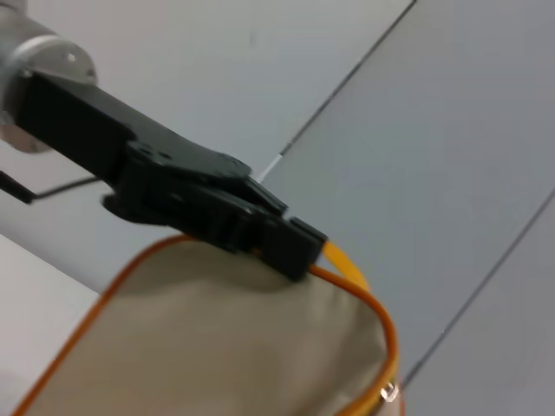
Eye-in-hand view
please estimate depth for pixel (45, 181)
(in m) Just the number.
0.679
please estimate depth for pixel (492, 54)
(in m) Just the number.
0.687
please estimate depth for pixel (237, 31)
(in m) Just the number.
0.732
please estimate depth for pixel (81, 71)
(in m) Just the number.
0.257
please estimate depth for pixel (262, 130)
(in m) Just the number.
0.805
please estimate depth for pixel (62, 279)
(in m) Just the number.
0.697
